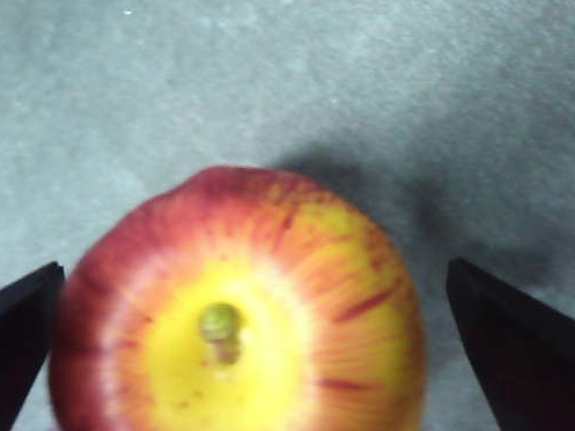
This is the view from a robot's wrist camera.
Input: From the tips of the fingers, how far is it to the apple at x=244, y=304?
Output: Approximately 3.8 centimeters.
